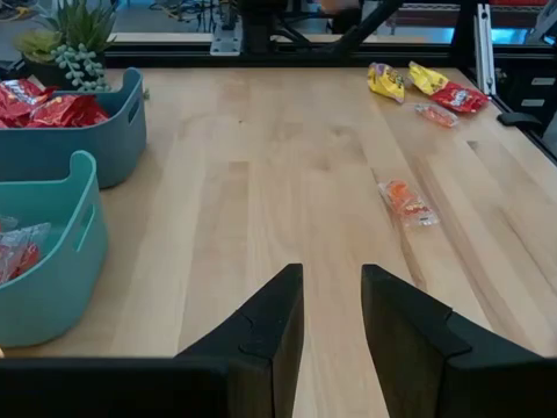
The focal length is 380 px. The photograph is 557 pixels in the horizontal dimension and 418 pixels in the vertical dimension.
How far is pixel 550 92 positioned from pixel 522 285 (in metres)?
0.580

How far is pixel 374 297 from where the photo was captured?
93 mm

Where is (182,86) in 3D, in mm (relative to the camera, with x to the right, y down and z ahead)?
(-147, -189, 595)

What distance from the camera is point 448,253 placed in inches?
13.02

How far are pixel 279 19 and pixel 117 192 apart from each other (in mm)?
412

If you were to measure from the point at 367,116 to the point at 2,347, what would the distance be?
463 mm

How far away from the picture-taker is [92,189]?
29.1cm

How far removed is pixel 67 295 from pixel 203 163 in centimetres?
21.9

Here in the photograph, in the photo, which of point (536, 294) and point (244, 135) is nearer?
point (536, 294)

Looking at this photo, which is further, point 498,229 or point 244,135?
point 244,135

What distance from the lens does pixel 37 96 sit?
16.65 inches

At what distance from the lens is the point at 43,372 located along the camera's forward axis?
36mm

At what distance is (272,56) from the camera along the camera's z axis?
64.3 centimetres

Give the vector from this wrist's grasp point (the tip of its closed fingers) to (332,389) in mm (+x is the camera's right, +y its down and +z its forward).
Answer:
(18, 99, 135)

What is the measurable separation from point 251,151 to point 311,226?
14.6 cm

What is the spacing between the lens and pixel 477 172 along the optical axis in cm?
42.5

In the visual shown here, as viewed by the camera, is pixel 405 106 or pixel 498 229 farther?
pixel 405 106

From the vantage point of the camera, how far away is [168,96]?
56.7 centimetres

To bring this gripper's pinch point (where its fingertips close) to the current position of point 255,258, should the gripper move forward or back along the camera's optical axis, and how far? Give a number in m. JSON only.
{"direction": "forward", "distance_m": 0.223}

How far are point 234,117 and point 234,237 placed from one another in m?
0.227

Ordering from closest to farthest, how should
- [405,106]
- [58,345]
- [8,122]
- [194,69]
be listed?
[58,345] → [8,122] → [405,106] → [194,69]

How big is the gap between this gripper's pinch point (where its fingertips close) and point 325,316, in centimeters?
18.9

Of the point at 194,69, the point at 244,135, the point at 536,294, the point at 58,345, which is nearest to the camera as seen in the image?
the point at 58,345

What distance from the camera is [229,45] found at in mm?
661

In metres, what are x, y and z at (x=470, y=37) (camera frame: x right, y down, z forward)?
(0.337, -0.301, 0.635)

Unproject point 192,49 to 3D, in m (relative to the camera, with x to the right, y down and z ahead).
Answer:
(-0.150, -0.280, 0.673)

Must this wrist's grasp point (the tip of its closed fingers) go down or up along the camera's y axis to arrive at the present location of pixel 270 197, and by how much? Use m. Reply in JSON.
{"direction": "up", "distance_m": 0.032}
